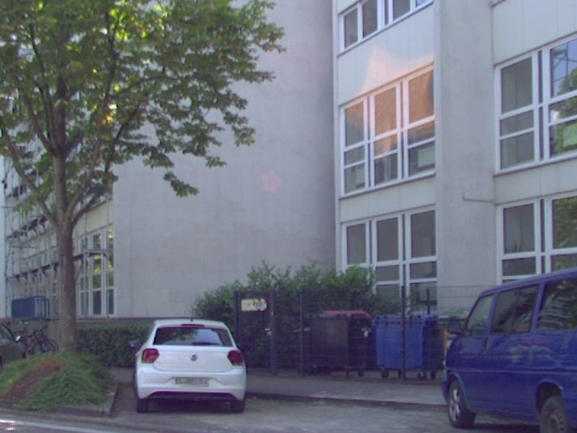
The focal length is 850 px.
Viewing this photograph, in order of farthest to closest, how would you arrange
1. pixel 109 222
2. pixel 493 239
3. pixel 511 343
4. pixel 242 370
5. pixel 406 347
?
pixel 109 222 → pixel 493 239 → pixel 406 347 → pixel 242 370 → pixel 511 343

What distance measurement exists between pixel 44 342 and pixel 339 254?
1002 centimetres

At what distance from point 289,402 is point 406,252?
9.72 meters

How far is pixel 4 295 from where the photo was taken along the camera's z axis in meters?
41.9

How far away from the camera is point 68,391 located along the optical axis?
42.7 feet

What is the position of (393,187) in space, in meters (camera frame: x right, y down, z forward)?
(3.01, -0.80, 25.14)

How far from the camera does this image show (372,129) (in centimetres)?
2639

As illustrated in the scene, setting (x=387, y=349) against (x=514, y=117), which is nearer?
(x=387, y=349)

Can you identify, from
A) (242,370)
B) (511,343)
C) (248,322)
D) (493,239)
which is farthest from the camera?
(493,239)

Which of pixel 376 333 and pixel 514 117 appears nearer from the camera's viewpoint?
pixel 376 333

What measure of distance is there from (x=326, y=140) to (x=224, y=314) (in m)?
10.3

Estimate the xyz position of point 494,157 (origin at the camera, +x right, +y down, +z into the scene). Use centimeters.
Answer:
(554, -152, 2375)

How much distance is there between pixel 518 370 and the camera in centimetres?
939

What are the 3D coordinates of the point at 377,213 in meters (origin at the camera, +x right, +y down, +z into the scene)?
(2.64, -0.05, 25.73)

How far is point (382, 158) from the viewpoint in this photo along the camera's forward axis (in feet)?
84.5

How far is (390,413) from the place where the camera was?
1421cm

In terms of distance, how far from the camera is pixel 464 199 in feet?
76.1

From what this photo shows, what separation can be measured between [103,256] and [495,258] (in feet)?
38.1

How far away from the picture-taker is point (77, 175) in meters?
19.2

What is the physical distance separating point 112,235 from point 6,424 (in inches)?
555

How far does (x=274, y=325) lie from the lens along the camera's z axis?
2081 centimetres

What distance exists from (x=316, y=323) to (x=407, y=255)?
6.65 metres

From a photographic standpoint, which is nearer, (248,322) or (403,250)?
(248,322)
